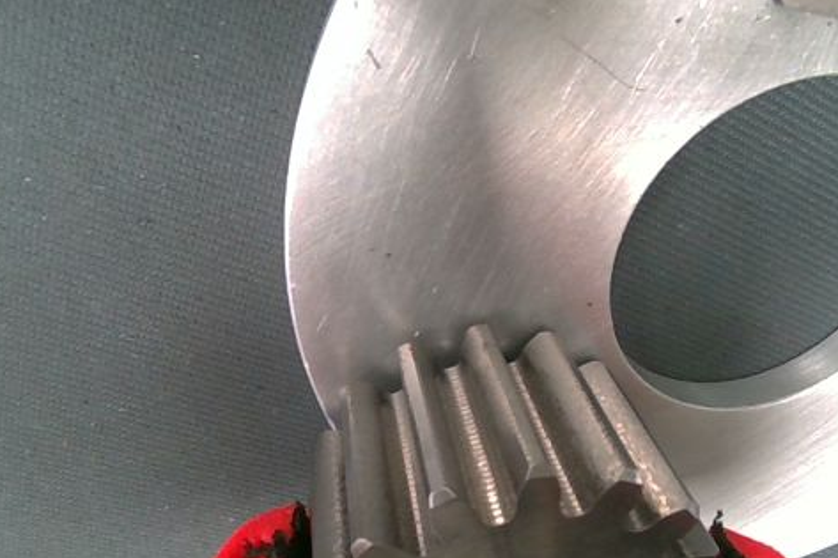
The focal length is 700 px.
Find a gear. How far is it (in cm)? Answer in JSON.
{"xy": [511, 542], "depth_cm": 7.6}
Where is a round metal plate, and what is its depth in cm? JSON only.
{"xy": [504, 93], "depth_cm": 8.2}
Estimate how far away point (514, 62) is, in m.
0.080
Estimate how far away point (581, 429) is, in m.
0.082
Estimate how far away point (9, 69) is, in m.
0.079
